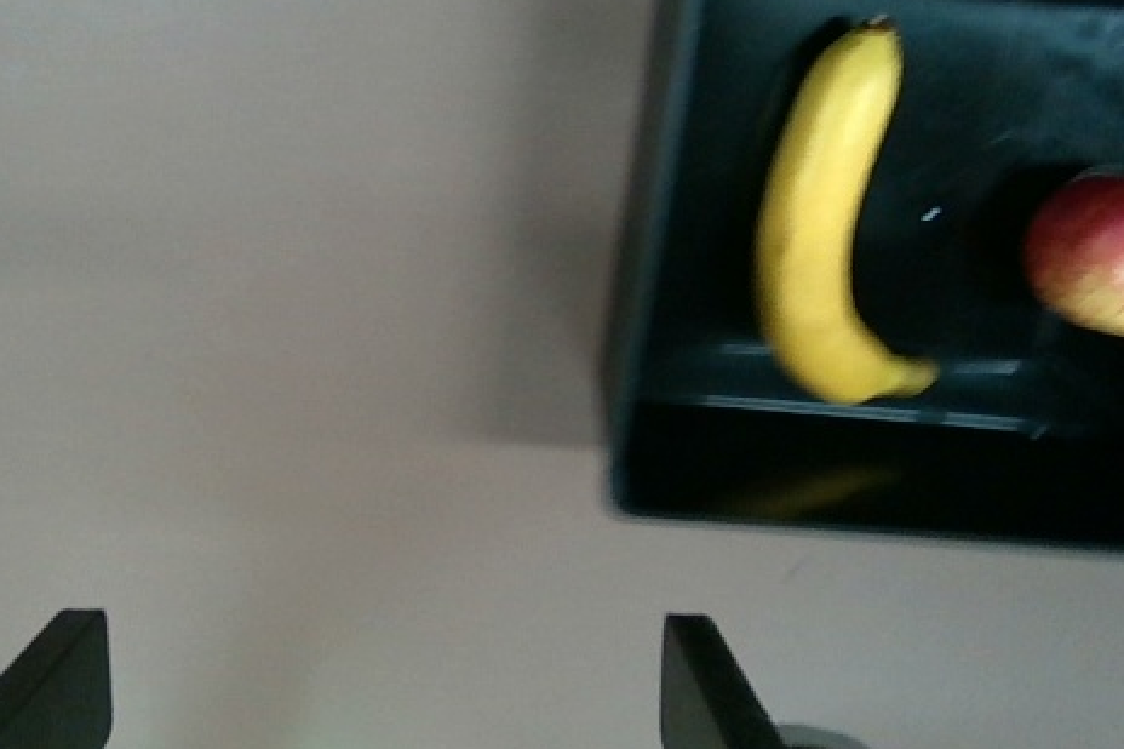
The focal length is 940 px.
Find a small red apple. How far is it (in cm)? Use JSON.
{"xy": [1117, 248], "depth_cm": 39.8}
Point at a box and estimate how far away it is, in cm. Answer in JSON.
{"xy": [1057, 432], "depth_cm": 50.2}
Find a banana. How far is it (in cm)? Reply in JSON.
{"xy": [827, 347], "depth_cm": 44.6}
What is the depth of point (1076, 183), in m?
0.425
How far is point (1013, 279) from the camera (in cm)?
47.3
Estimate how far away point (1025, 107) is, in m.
0.441
